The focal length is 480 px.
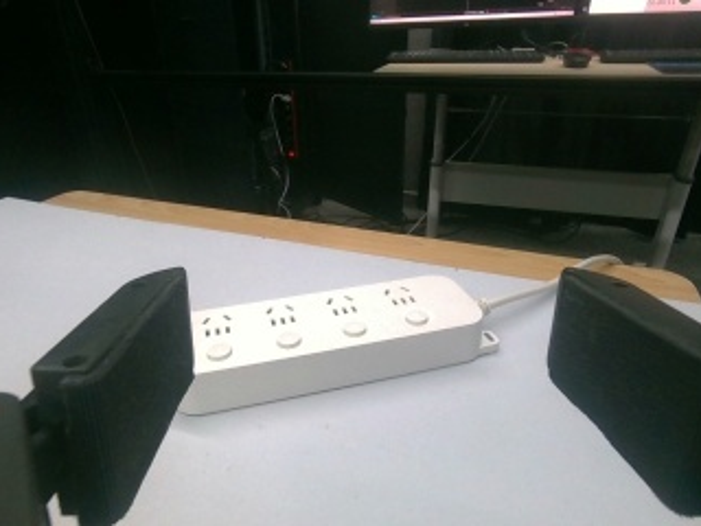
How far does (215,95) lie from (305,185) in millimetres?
782

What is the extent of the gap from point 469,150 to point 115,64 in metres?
1.394

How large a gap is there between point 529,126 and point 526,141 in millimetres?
61

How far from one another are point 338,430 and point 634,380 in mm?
211

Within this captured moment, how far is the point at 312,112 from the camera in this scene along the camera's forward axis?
226.5 cm

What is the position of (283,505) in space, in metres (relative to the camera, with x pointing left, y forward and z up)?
(0.032, 0.225, -0.116)

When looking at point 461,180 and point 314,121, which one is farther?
point 314,121

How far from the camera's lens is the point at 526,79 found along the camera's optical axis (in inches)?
42.21

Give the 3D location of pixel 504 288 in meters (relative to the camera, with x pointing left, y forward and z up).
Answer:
(-0.129, 0.409, -0.021)

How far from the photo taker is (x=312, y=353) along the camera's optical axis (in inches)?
11.00

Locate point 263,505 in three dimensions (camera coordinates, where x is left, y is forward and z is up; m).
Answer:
(0.042, 0.225, -0.116)

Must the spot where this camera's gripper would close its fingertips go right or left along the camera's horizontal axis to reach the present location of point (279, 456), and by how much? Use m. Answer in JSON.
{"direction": "left", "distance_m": 0.040}

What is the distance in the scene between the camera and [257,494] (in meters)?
0.231

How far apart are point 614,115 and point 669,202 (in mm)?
415

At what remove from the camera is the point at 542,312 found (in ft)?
1.245

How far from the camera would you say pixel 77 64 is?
1.252 meters

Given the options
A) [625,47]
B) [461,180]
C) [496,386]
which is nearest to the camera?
[496,386]

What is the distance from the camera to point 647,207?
5.668 ft

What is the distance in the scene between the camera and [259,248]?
0.480 m

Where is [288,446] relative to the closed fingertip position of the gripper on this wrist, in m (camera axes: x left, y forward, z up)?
(0.036, 0.145, -0.093)

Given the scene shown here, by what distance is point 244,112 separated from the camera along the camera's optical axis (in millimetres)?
1728

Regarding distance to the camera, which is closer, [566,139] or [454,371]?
[454,371]

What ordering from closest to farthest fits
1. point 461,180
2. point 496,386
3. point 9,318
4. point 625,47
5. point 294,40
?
point 496,386 < point 9,318 < point 625,47 < point 461,180 < point 294,40

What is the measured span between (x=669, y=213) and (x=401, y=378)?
1657 mm

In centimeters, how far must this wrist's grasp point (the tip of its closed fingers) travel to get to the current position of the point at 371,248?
40.8

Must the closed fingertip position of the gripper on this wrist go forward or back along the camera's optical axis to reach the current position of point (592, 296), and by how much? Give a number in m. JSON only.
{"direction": "back", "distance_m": 0.023}
